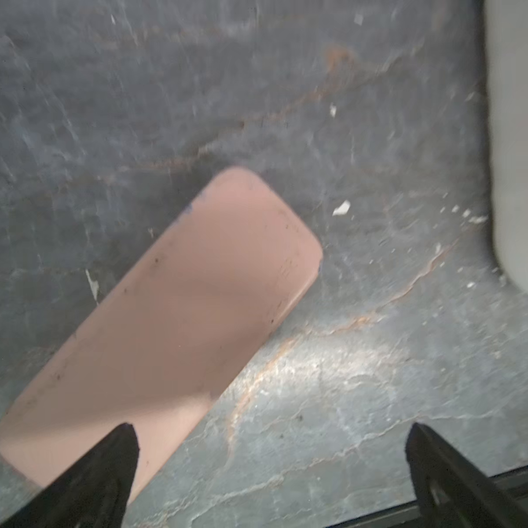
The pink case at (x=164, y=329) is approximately 65 millimeters in width.
